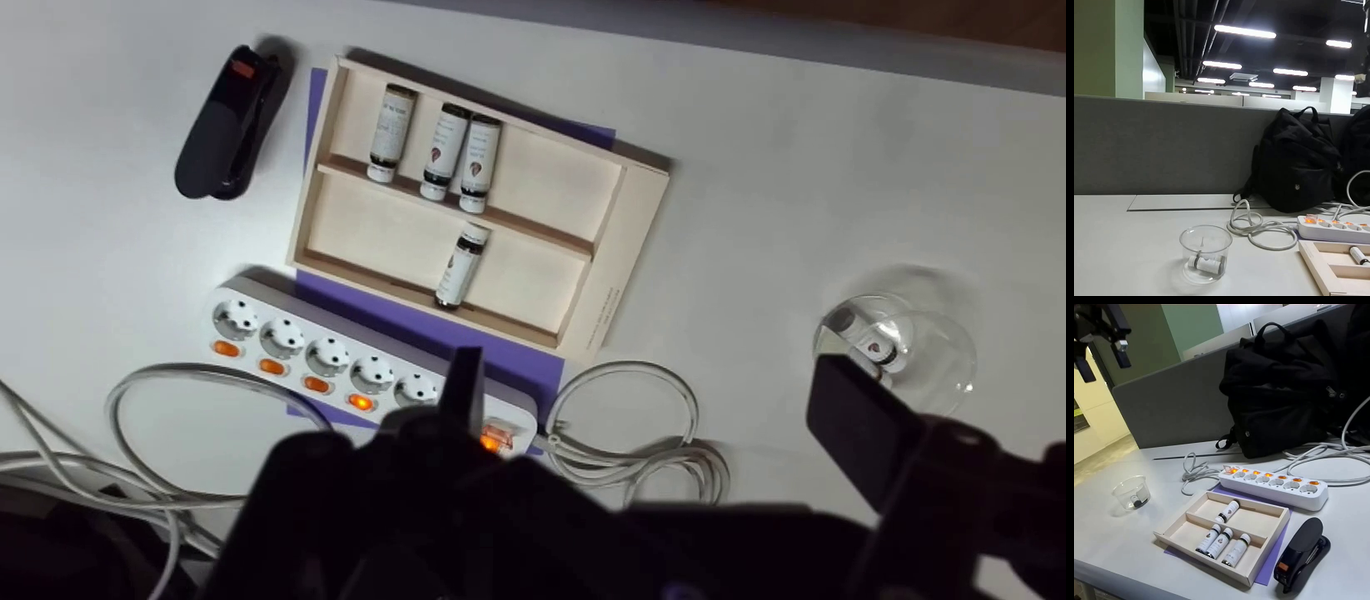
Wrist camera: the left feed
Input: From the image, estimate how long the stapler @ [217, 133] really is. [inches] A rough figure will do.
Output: 5 inches end to end.
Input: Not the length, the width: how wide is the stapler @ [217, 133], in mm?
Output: I'd put it at 55 millimetres.
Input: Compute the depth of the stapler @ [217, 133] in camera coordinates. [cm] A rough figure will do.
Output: Maybe 49 centimetres.
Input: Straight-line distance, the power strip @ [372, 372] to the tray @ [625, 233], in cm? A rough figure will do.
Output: Best guess: 27 centimetres.
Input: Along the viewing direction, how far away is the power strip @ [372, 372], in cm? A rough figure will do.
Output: I'd estimate 58 centimetres.
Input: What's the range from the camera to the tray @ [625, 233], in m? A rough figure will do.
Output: Somewhere near 0.52 metres.
